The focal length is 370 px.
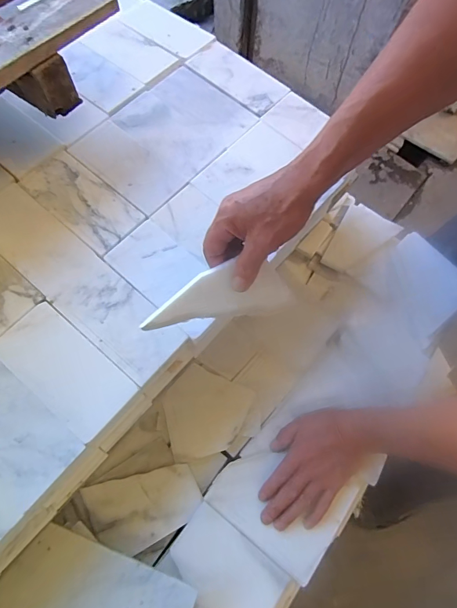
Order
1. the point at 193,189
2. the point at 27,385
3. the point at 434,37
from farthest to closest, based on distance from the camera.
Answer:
the point at 193,189
the point at 27,385
the point at 434,37

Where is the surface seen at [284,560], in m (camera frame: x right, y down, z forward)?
(0.068, 0.314, 0.454)

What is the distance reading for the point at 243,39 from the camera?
155.5 centimetres

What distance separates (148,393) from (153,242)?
181 millimetres

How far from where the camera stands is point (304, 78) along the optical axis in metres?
1.513

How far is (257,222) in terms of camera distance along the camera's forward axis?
322mm

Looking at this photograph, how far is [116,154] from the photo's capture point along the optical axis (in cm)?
49.6

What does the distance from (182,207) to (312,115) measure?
241 millimetres

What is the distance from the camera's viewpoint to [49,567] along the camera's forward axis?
411 millimetres

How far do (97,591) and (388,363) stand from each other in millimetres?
473

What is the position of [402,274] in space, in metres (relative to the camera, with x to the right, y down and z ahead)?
(0.297, -0.050, 0.636)

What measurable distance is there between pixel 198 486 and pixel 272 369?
7.76 inches

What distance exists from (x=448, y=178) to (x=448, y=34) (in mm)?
1296

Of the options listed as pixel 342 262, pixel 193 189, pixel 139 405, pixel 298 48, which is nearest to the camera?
pixel 139 405

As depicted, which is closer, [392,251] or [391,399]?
[391,399]

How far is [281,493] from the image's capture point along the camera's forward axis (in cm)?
46.9

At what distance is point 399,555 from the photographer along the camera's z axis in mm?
1043

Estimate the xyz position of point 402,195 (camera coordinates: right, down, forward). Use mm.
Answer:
(663, -414, 1412)

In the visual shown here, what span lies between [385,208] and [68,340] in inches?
52.91

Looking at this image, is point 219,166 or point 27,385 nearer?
point 27,385

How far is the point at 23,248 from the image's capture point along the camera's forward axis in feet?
1.433

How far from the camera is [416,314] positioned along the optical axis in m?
0.605

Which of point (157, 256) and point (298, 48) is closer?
point (157, 256)
